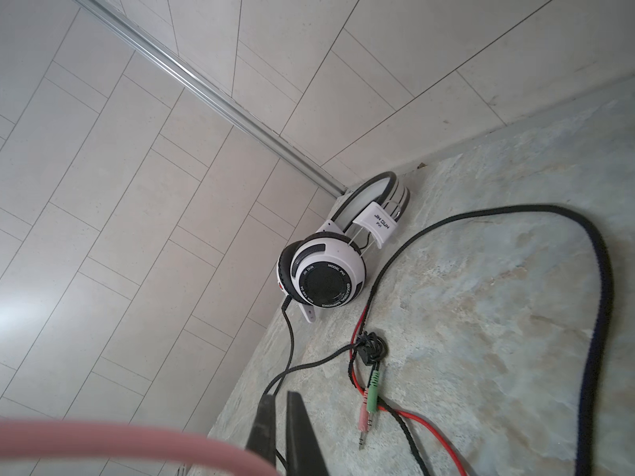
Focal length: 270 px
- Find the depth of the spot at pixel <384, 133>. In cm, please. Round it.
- 46 cm.
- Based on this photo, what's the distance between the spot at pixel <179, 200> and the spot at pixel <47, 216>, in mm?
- 277 mm.
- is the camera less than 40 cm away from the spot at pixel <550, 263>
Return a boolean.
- True
